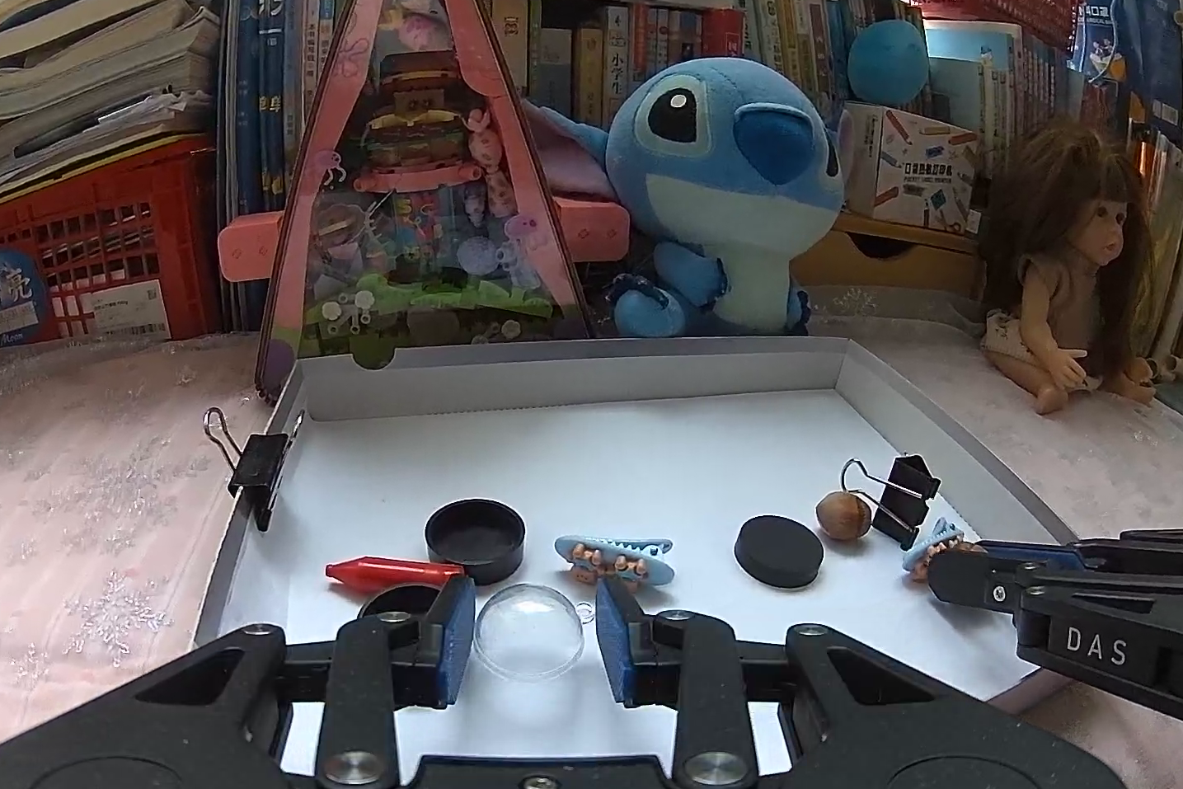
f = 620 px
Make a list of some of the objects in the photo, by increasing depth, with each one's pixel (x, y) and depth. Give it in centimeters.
1. black round cap: [415, 599], 18.2 cm
2. red pen cap: [369, 574], 18.7 cm
3. blue hair clip: [637, 562], 19.0 cm
4. black binder clip: [256, 468], 19.4 cm
5. blue hair clip: [945, 531], 20.6 cm
6. black round cap: [776, 551], 20.7 cm
7. black round cap: [485, 537], 20.7 cm
8. brown wooden bead: [844, 516], 21.6 cm
9. black binder clip: [900, 512], 21.8 cm
10. doll: [485, 147], 27.6 cm
11. white tray: [685, 442], 28.0 cm
12. blue plush toy: [734, 174], 28.2 cm
13. white cardboard box: [908, 169], 40.2 cm

